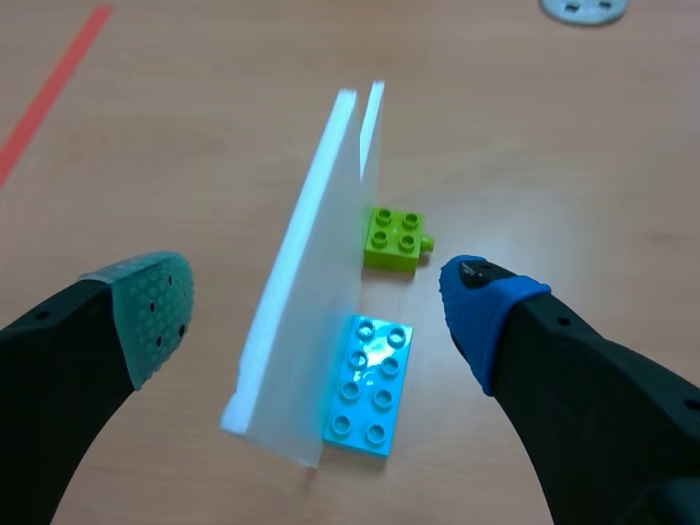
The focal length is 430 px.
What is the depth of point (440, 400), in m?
0.227
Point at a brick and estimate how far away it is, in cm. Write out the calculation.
Pixel: (370, 385)
Edges: (354, 448), (383, 320)
Span in pixels = √((383 − 354)² + (448 − 320)²) = 131 px
Physical span ≈ 6.3 cm
Depth = focal length × physical span / span in pixels = 430 × 6.3 / 131 = 20.7 cm
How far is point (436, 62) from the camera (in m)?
0.375
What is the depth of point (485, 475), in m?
0.210
